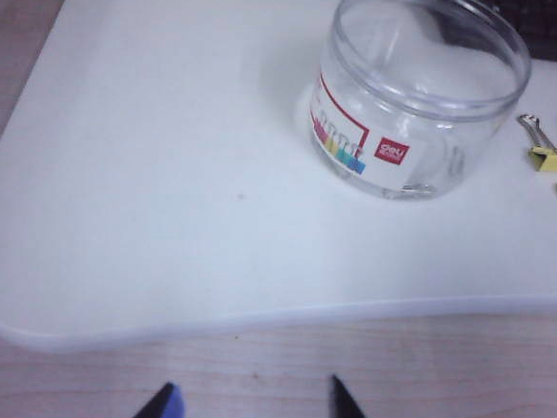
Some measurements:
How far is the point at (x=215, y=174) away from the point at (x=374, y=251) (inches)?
4 inches
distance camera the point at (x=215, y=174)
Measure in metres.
0.23 metres
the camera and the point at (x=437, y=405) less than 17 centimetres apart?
no
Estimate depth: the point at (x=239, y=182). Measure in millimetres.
224 millimetres
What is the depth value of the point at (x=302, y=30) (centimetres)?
31 centimetres
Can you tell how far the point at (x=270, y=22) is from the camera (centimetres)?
31 centimetres
